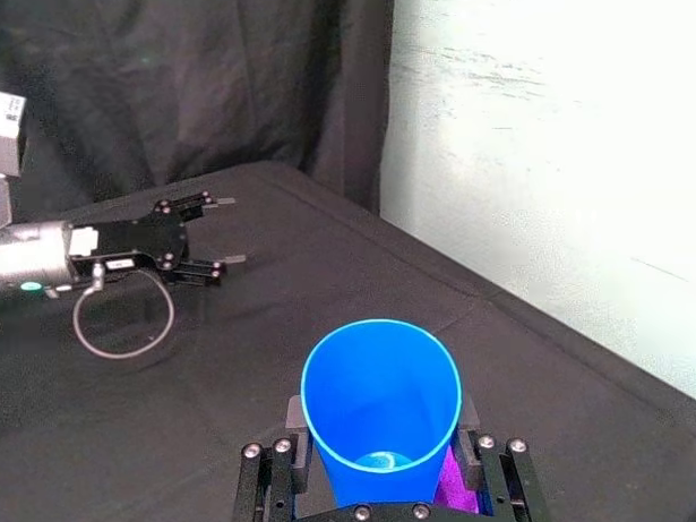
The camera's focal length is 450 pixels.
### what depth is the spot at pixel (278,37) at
approximately 0.754m

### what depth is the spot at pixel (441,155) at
approximately 0.904m

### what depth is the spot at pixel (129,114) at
approximately 0.742m

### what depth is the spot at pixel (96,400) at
approximately 0.409m

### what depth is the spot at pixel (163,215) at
approximately 0.426m

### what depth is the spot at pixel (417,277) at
approximately 0.544m

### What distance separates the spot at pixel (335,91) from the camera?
approximately 0.835m

